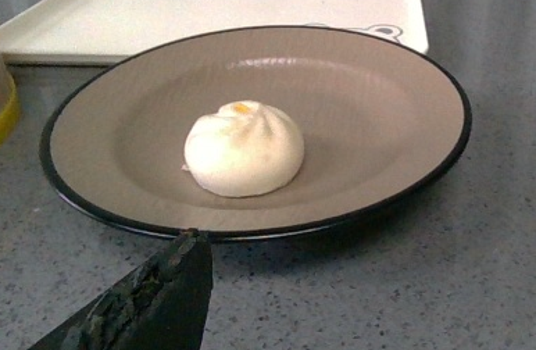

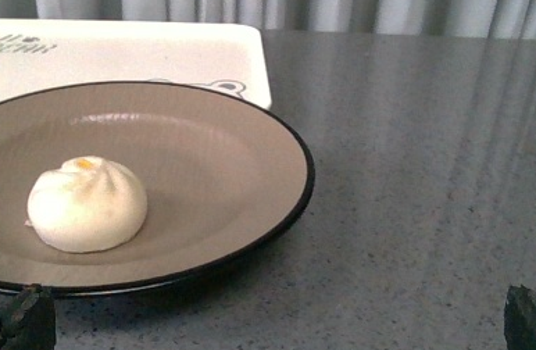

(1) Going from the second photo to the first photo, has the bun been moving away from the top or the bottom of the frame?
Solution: the bottom
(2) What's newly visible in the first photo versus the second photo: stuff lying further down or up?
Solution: down
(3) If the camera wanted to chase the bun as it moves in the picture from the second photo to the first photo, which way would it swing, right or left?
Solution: right
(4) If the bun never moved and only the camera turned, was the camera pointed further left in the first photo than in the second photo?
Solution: yes
